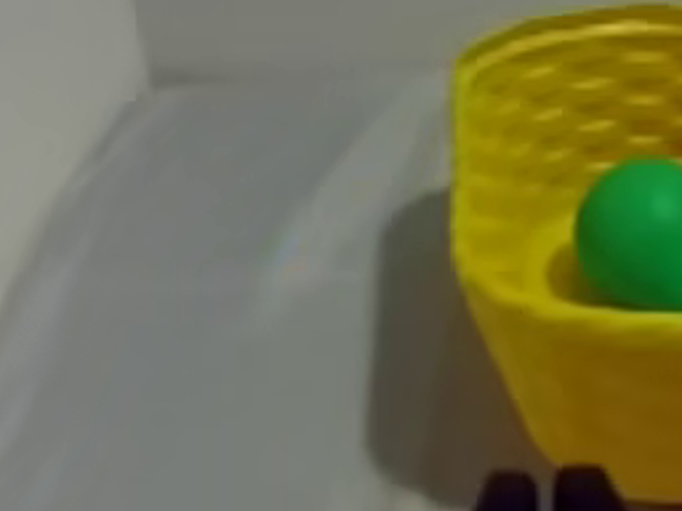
What's the depth to the surface at 331,62 in mm?

approx. 740 mm

Say whether the surface at 379,25 is located less than 500 mm from the camera that shot this. Yes or no?

no

Guess how far the surface at 504,411 is from the lens. [mm]

approx. 435 mm

Please report the distance between the lens and the surface at 217,483. [mm]

approx. 441 mm

